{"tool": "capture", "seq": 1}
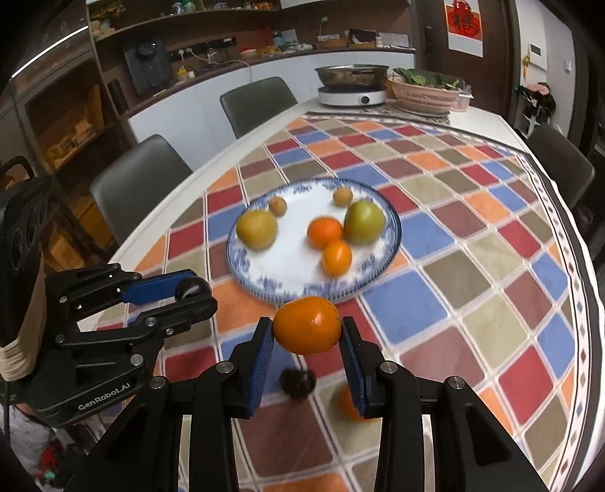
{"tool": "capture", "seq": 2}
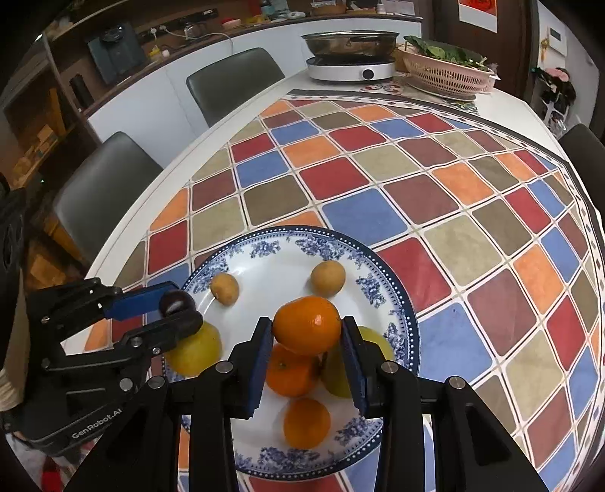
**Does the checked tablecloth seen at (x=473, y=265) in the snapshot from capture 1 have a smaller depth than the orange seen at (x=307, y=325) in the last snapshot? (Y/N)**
N.

